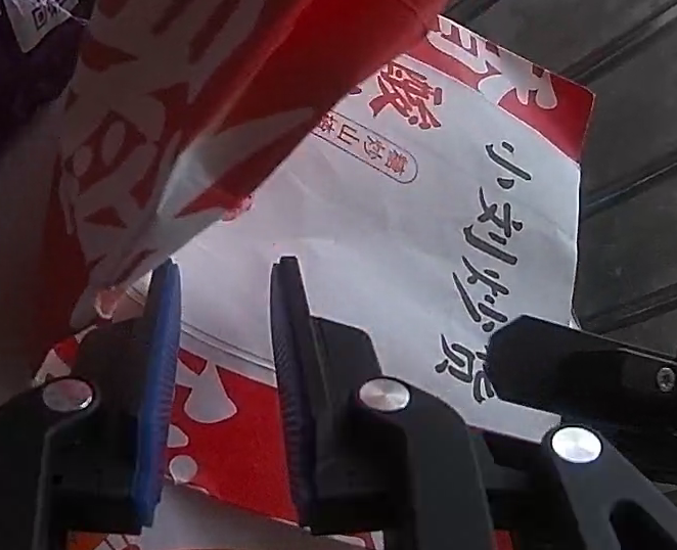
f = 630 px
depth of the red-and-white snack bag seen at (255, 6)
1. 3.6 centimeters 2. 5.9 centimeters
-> 2. 5.9 centimeters
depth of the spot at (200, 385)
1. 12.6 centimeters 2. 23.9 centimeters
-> 1. 12.6 centimeters
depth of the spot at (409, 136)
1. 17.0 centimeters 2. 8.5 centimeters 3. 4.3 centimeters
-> 1. 17.0 centimeters
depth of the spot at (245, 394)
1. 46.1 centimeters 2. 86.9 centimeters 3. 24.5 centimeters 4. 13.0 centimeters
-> 4. 13.0 centimeters
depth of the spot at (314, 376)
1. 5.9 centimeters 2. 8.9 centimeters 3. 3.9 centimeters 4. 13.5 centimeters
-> 2. 8.9 centimeters
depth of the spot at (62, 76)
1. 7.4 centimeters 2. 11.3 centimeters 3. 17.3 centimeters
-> 2. 11.3 centimeters
